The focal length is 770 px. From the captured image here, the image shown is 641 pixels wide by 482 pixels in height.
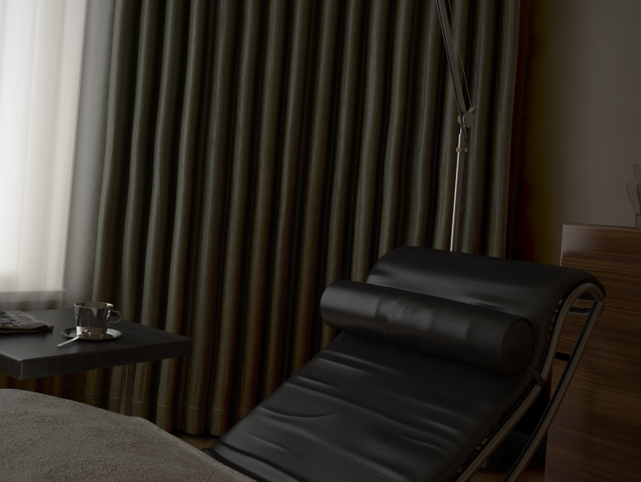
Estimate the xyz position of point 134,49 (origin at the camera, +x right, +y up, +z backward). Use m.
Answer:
(-0.71, 0.73, -2.84)

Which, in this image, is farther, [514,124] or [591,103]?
[514,124]

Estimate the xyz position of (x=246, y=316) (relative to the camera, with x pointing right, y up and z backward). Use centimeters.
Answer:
(-28, -28, -286)

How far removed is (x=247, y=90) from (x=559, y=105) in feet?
3.80

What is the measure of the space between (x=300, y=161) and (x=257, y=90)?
1.04 feet

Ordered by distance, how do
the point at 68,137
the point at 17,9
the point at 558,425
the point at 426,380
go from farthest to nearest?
the point at 68,137, the point at 17,9, the point at 558,425, the point at 426,380

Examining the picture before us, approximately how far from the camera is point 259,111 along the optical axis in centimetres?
287

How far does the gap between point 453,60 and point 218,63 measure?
95cm

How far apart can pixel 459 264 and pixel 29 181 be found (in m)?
1.63

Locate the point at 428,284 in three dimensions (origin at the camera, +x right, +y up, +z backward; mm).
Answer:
(273, -109, -1980)

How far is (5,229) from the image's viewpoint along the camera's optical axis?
8.88 feet

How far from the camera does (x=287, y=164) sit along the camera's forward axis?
9.25 ft

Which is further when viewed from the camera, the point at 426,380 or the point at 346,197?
the point at 346,197

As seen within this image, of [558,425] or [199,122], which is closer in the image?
[558,425]

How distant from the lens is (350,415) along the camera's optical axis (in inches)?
69.6

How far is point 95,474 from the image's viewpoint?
109cm

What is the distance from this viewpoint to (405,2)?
9.07 ft

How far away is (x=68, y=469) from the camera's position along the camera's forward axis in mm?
1100

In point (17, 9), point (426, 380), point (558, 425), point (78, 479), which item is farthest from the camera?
point (17, 9)

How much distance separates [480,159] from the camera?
2766mm

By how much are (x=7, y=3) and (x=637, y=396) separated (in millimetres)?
2372

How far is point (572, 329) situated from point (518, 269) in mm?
577

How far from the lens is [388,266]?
210 cm
